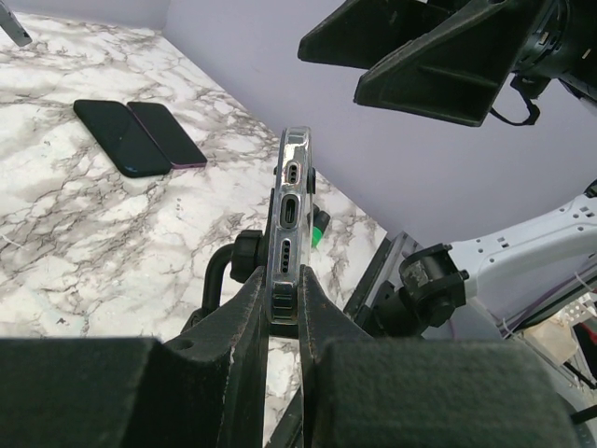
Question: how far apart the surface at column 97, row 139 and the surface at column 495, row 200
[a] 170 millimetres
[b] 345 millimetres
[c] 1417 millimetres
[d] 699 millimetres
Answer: d

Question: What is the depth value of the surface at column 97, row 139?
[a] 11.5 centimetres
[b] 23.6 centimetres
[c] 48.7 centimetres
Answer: c

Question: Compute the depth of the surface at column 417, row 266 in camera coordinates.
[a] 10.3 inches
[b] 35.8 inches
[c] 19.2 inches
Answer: c

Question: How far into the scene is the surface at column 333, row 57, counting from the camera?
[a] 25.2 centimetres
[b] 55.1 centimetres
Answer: a

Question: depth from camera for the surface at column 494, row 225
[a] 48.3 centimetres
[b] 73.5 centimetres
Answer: b

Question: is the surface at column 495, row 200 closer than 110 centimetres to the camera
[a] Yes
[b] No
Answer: a

